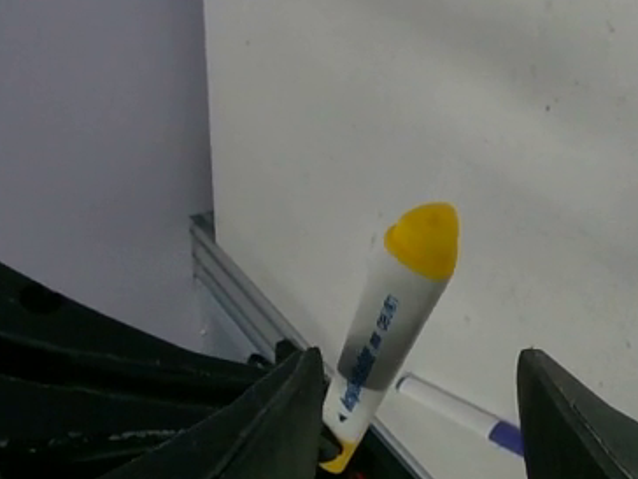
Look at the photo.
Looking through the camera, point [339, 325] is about 54.5 cm away.
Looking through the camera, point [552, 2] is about 28.5 cm away.
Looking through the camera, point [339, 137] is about 47.1 cm away.
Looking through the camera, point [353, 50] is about 42.9 cm away.
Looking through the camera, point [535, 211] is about 32.8 cm away.
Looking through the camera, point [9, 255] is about 66.8 cm away.
